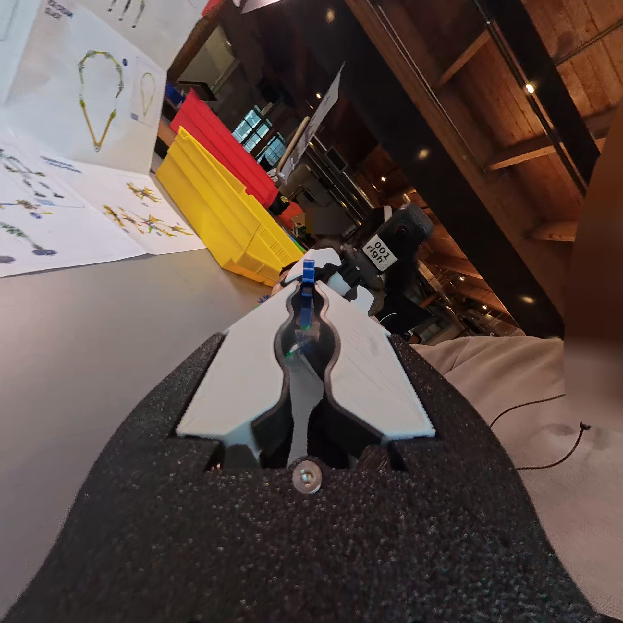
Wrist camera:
Operator: 7 m: is the point at (375, 59) farther than that from the camera?
Robot: Nope
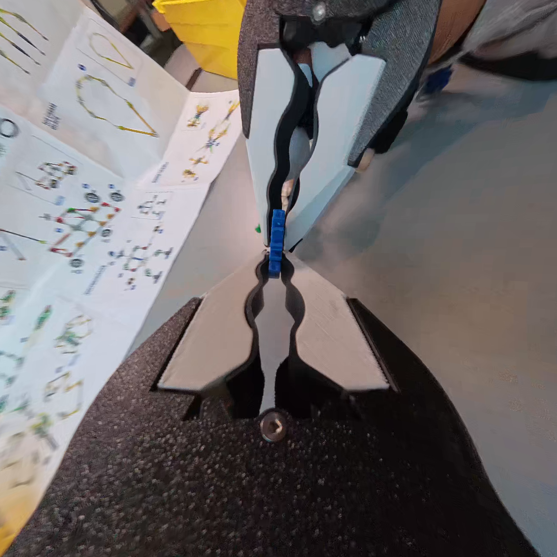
Operator: 0.082 m: is the point at (323, 172) farther than that from the camera?
Robot: Yep
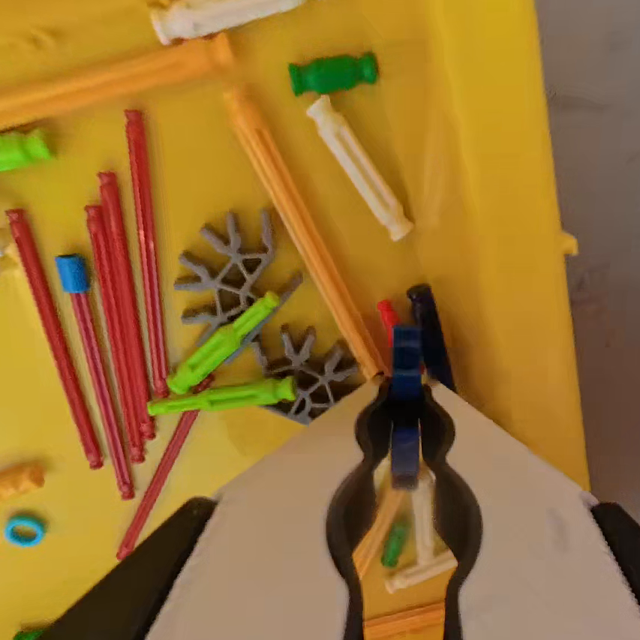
Operator: 0.2 m: is the point at (240, 302) farther than that from the camera?
Robot: Nope
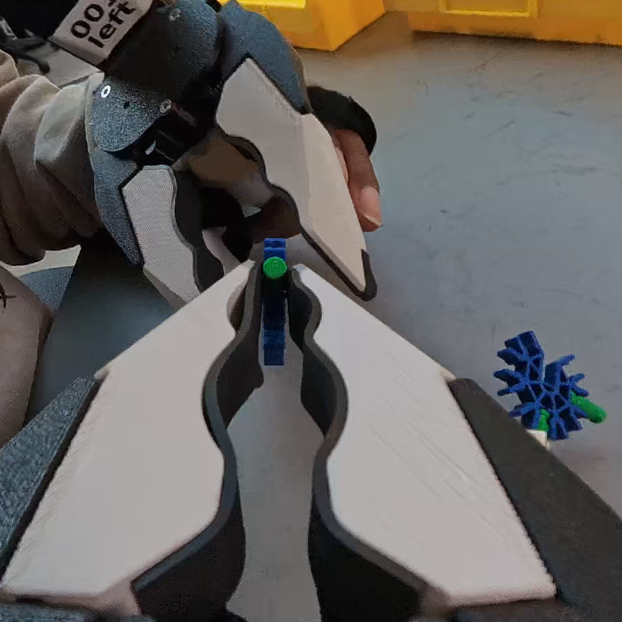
Operator: 0.8 m: is the point at (321, 23) farther than that from the camera?
Robot: Nope
